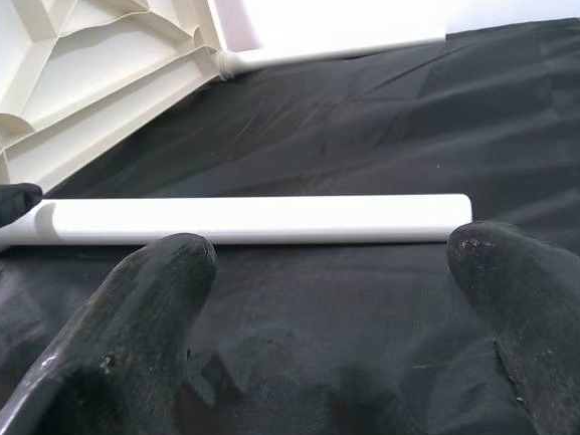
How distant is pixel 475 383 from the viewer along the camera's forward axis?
158mm

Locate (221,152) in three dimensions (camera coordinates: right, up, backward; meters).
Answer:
(-0.071, 0.069, -0.422)

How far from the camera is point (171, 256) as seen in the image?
0.080 metres

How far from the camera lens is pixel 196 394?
201 millimetres

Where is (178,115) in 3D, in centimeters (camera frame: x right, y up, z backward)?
(-16.1, 14.9, -58.4)

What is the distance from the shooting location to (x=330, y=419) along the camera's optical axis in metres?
0.174

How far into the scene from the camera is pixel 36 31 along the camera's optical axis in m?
0.413

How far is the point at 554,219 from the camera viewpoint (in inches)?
8.96

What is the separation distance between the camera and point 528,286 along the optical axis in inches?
2.87

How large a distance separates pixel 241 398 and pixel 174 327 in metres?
0.131

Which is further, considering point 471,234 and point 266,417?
point 266,417

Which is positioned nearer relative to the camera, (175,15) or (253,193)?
(253,193)

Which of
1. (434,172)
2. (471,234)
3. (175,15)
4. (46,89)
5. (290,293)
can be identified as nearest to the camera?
(471,234)

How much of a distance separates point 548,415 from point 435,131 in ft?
1.050

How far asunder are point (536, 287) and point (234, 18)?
820mm

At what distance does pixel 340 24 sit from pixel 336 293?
61.5 cm

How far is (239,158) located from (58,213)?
16.5 cm

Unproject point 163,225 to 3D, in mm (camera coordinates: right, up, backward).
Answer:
(-82, -5, -265)

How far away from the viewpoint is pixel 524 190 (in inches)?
10.04

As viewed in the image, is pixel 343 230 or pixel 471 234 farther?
pixel 343 230

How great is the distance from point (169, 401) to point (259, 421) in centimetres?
12.4

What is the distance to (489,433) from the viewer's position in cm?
14.9

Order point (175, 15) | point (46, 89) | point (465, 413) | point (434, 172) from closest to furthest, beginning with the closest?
point (465, 413) → point (434, 172) → point (46, 89) → point (175, 15)
